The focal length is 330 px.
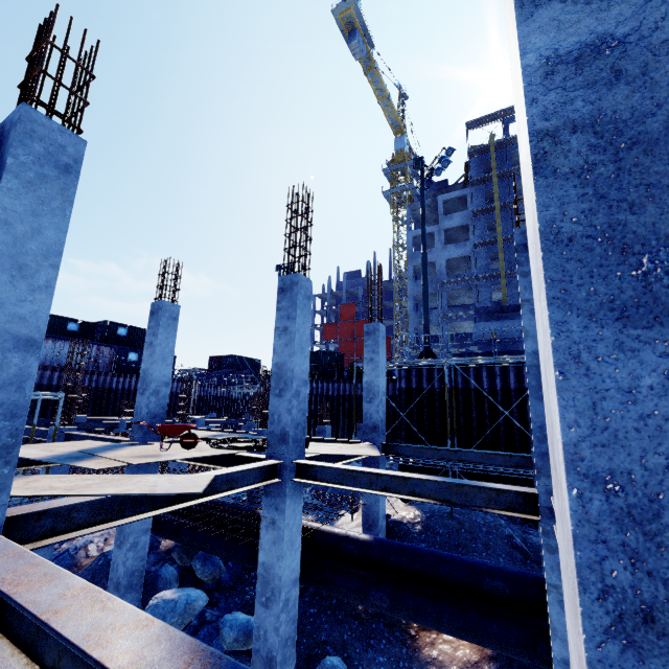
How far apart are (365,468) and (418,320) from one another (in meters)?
35.8

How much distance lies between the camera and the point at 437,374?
590 inches

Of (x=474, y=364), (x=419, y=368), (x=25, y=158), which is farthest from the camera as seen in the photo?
(x=419, y=368)

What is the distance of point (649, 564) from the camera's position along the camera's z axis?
2.07 ft

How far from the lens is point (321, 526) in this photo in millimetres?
8625

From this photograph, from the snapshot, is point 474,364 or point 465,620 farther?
point 474,364

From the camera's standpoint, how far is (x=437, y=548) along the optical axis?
11141mm

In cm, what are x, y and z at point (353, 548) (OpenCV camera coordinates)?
(48, 525, 822)

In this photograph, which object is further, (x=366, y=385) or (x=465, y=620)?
(x=366, y=385)

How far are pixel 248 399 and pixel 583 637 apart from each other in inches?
1876

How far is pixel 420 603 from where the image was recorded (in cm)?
701

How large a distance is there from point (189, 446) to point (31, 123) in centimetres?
621

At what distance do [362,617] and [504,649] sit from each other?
147 inches

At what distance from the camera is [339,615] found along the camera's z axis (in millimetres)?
8625

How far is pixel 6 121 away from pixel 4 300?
81.6 inches

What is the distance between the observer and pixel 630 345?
71 cm

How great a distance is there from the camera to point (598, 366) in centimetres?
73

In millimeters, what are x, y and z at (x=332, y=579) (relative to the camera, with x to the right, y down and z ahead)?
(-37, 5845, 7977)

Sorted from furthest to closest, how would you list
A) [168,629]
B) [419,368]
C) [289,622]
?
[419,368]
[289,622]
[168,629]

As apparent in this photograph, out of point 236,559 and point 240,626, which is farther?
point 236,559

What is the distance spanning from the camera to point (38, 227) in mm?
3525

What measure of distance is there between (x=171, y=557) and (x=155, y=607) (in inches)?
159

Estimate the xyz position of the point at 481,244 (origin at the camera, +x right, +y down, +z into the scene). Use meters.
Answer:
(16.63, -10.24, 37.88)
